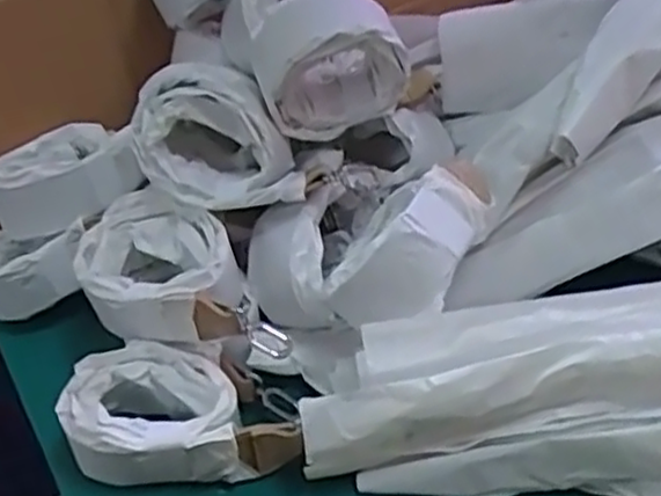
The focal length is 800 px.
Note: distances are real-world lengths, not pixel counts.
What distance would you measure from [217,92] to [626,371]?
28.7cm

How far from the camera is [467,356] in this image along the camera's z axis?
44.2cm

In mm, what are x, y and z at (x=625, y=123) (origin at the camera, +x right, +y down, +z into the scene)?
(186, -79, 518)

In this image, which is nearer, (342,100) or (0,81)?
(342,100)

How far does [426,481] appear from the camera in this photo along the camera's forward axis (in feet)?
1.52

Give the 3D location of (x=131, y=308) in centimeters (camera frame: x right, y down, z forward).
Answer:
(-12.3, 3.8, 48.9)

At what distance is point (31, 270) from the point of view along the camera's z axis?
0.56 metres

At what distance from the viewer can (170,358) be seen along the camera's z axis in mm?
501

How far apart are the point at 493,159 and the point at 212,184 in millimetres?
184

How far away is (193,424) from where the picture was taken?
0.46 meters

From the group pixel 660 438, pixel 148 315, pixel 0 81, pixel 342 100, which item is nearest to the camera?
pixel 660 438

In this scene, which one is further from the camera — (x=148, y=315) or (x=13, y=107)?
(x=13, y=107)

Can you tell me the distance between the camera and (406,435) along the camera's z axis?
0.45 m

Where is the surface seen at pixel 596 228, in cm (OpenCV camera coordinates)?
(16.4, -1.2, 50.8)

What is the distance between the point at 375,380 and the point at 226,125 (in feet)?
0.63

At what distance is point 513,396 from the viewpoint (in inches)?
17.26

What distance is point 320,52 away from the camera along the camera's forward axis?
492mm

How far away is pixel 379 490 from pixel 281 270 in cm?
14.9

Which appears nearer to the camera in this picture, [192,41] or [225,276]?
[225,276]

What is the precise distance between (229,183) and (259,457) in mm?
175

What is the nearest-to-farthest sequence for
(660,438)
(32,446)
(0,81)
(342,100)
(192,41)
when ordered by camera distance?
1. (660,438)
2. (342,100)
3. (192,41)
4. (0,81)
5. (32,446)

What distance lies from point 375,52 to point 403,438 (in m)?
0.24

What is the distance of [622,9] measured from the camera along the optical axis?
51.7cm
